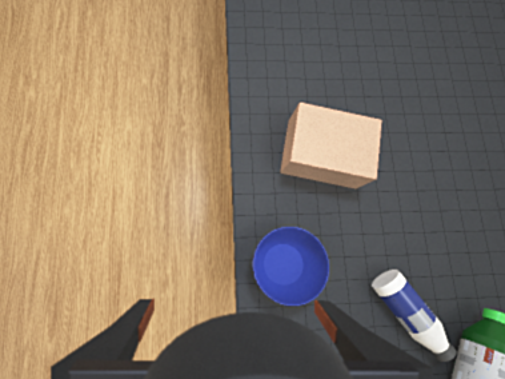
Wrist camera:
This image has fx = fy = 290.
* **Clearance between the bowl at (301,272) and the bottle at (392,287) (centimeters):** 8.8 centimetres
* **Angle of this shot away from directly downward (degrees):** 15°
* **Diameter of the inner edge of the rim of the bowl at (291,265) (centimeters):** 11.0 centimetres
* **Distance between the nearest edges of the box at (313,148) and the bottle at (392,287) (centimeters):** 14.2 centimetres
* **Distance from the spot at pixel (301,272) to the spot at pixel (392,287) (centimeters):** 13.1 centimetres
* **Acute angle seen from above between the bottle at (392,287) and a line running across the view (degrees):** 52°
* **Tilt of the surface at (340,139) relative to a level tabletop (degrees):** 0°
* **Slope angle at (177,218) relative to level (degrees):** 0°
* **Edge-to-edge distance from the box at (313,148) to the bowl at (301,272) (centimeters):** 9.6 centimetres
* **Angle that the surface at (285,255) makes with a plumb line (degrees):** 90°
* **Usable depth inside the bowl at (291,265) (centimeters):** 4.7 centimetres
